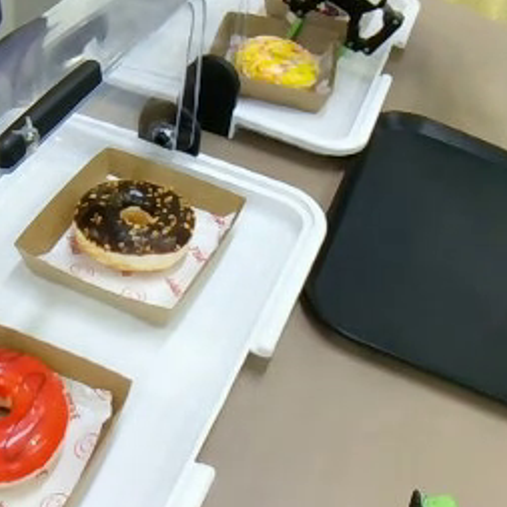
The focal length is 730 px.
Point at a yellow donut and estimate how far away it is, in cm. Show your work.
Location: (271, 61)
Edges: (238, 51), (320, 71)
Apparent span = √((320 - 238)² + (71 - 51)²) = 84 px
Physical span ≈ 9.0 cm
Distance from the camera = focal length · physical span / apparent span = 730 · 9.0 / 84 = 78.2 cm
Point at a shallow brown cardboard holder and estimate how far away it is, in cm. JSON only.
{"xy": [107, 163], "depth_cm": 60.1}
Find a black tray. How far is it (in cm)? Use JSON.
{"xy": [459, 261], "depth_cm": 60.3}
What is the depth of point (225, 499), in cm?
43.5
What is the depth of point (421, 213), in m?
0.640
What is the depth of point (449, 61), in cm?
85.7
